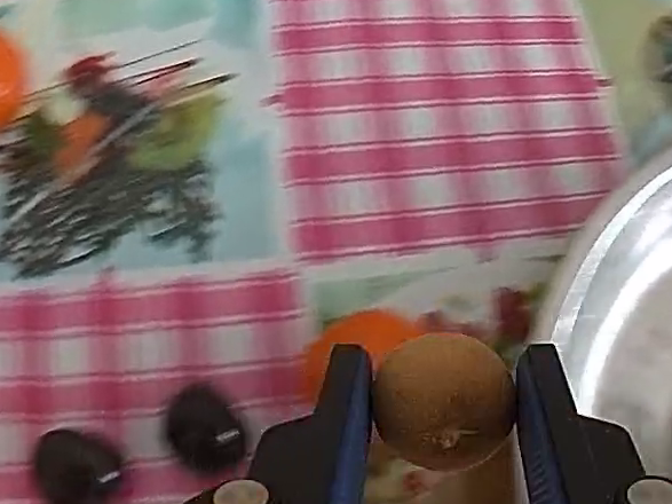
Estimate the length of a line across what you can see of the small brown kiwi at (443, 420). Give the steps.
Real size ≈ 2.4 cm
Edge pixels: (443, 333), (443, 471)
Apparent size = 471 - 333 = 138 px
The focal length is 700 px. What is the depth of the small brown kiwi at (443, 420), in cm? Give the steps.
Distance from the camera = focal length * real size / apparent size = 700 * 2.4 / 138 = 12.2 cm
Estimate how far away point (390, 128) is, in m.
0.245
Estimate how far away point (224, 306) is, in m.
0.207
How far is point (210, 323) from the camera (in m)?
0.204
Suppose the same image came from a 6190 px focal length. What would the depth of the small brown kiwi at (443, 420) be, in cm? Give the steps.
Distance from the camera = focal length * real size / apparent size = 6190 * 2.4 / 138 = 107.7 cm
